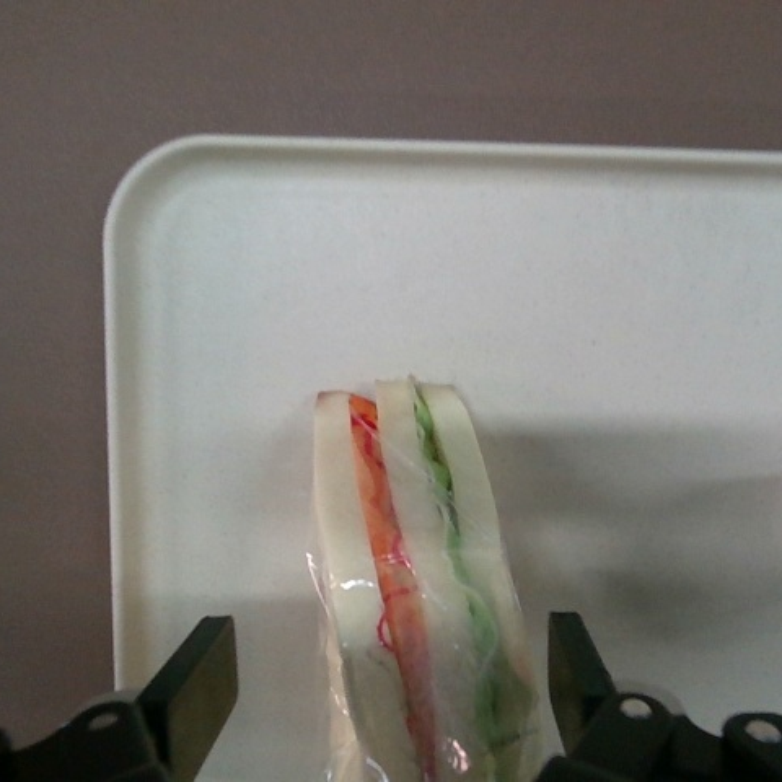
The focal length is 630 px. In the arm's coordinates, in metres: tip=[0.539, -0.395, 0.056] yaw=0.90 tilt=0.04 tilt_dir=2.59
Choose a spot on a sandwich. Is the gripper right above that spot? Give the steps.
Sandwich: at (437, 699)
Going straight down, the gripper lands at: (386, 602)
Error right in the image ≈ 0.012 m
Error up in the image ≈ -0.009 m
Image right, in the arm's axes = (cos(yaw), sin(yaw)) = (cos(0.90), sin(0.90)) = (0.622, 0.783)
Image up, in the arm's axes = (-sin(yaw), cos(yaw)) = (-0.783, 0.622)
Move = error right * image right + error up * image up = 0.012 * (0.622, 0.783) + (-0.009) * (-0.783, 0.622) = (0.015, 0.004) m
Goal = tip + move = (0.539, -0.395) + (0.015, 0.004) = (0.554, -0.391) m
Distance to move = sqrt(0.015^2 + 0.004^2) = 0.016 m
Lined up (within 0.02 m)? 0.016 < 0.02, so yes
